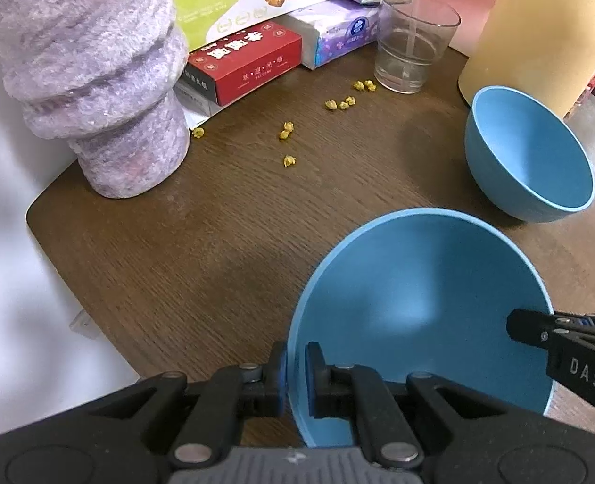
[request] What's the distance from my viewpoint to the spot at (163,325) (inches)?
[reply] That's 9.8 inches.
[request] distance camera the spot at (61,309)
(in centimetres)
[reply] 42.9 centimetres, roughly.
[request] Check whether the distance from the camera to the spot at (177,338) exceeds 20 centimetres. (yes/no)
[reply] Yes.
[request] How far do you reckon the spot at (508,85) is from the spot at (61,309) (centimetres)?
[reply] Somewhere around 64.9 centimetres.
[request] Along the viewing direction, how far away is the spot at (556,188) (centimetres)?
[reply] The camera is 29.6 centimetres from the spot at (556,188).
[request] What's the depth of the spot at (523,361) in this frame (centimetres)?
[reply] I'd say 16.3 centimetres.
